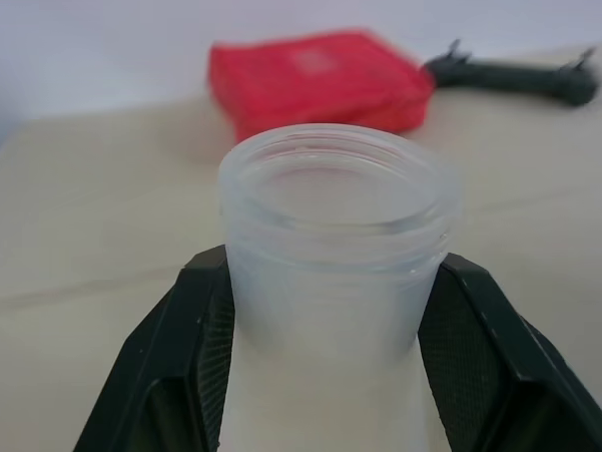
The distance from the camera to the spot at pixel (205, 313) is 6.3 cm.
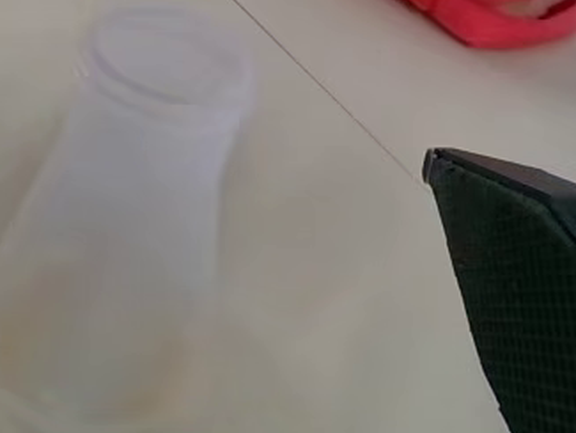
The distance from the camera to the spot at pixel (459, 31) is 58.1 cm.
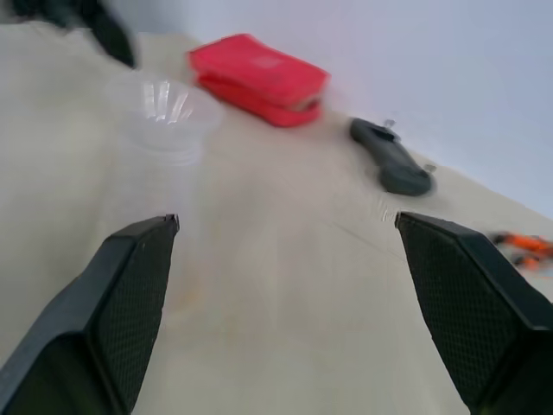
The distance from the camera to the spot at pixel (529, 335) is 5.5 cm.
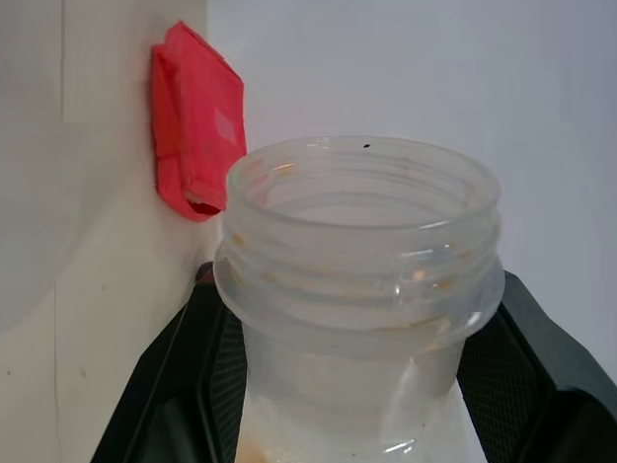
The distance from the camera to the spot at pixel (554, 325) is 6.5 cm.
